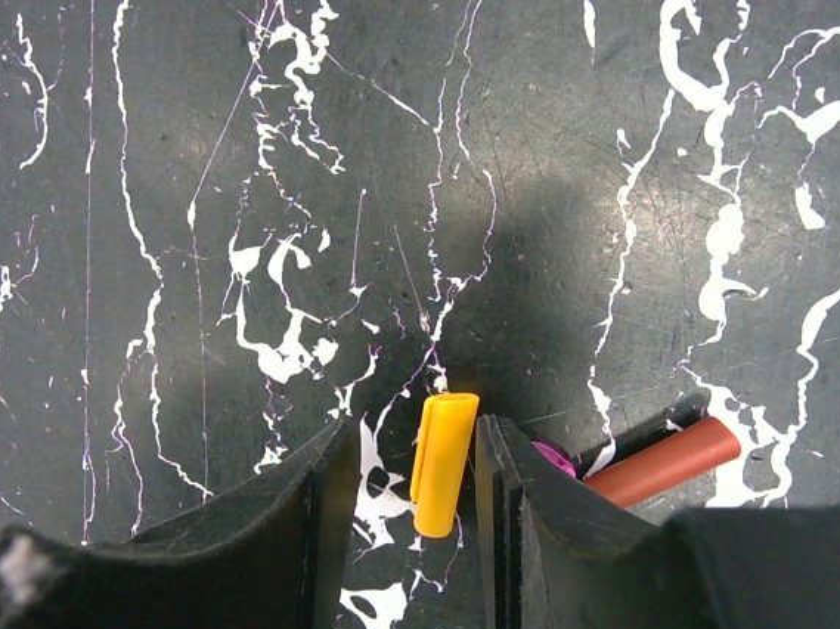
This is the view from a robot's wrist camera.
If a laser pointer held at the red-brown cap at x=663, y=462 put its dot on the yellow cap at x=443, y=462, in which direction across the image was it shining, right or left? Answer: left
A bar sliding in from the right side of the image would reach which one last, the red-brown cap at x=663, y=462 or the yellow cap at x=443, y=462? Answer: the yellow cap
